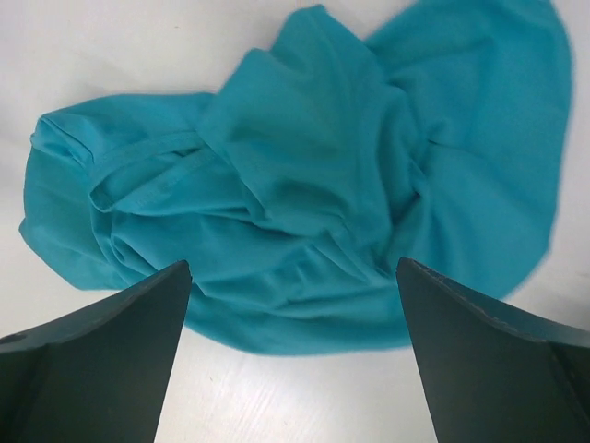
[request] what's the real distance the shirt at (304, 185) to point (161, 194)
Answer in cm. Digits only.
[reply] 12.1
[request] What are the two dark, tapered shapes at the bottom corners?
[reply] The gripper's fingers
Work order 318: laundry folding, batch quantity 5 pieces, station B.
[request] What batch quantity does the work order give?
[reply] 5 pieces
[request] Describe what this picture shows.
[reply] A crumpled teal garment lies on a pale surface, with two dark gripper fingers reaching in from the bottom of the view.
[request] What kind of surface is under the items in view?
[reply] It is a plain, whitish surface.
